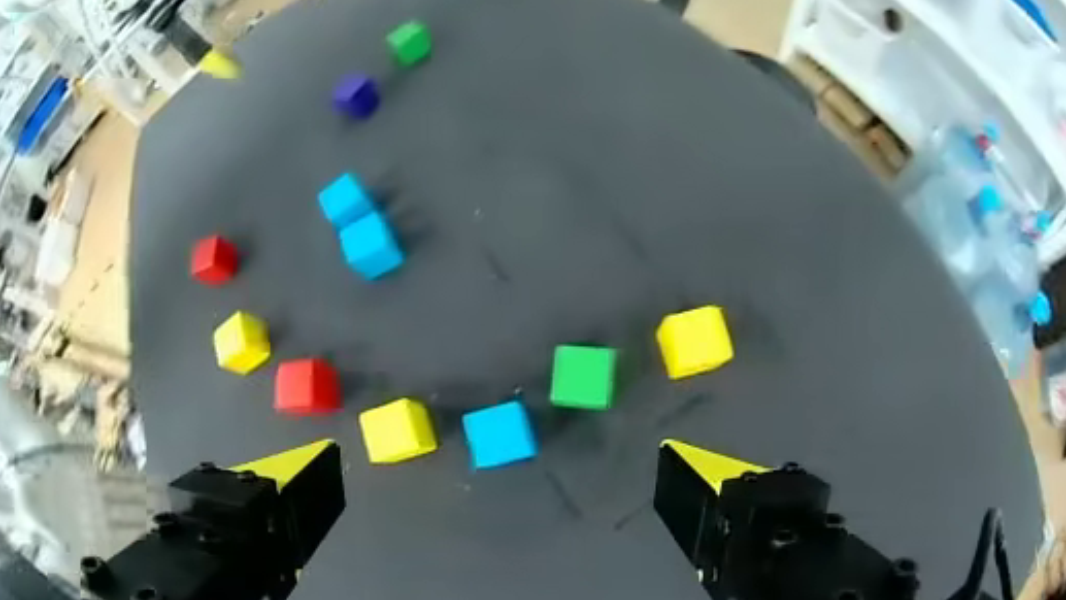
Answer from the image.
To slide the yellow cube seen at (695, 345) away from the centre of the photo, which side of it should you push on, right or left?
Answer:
left
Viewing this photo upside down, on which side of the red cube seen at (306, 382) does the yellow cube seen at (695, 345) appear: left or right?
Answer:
left
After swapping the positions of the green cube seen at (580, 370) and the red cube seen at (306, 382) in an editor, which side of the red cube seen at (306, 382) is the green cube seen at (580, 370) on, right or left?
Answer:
left
